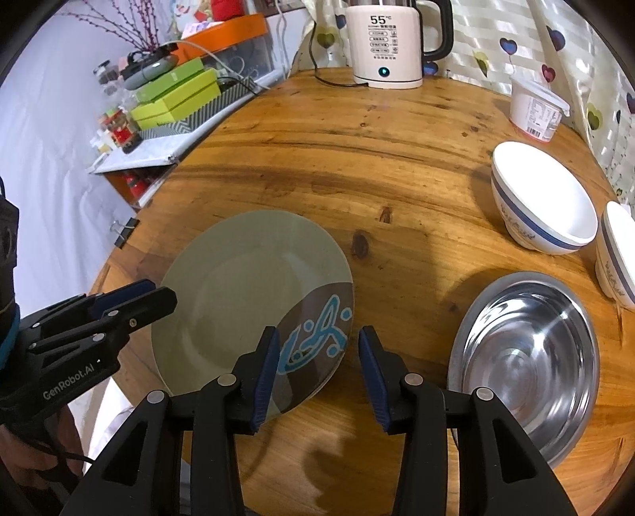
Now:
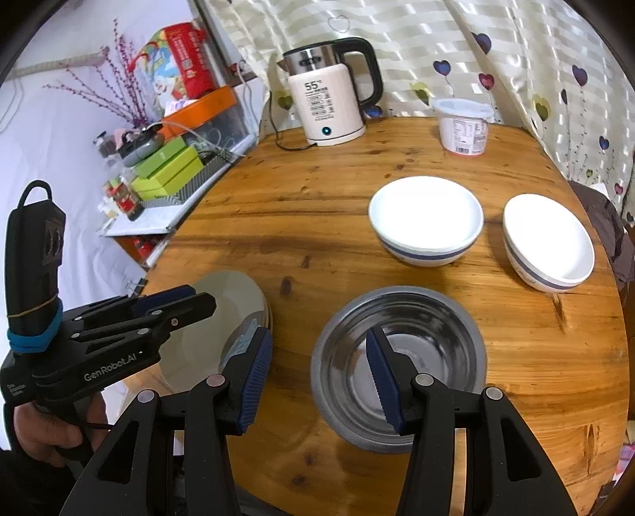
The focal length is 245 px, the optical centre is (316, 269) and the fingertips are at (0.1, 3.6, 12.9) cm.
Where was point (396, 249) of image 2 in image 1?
[529, 222]
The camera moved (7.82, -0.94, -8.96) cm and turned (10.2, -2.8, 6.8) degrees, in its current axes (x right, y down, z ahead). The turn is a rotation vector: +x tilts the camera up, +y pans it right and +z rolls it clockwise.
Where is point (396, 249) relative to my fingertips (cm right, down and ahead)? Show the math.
Match in image 1: (529, 222)
Lens distortion: too large to triangulate
Depth by eye ~ 19.9 cm
Right of the camera ~ 6.7 cm
Down from the camera ~ -1.7 cm
From the fingertips = (right, down, depth) - fingertips = (6.7, -1.7, 19.9) - (0.1, 3.6, 12.9) = (6.6, -5.3, 7.0) cm
Between the fingers? no
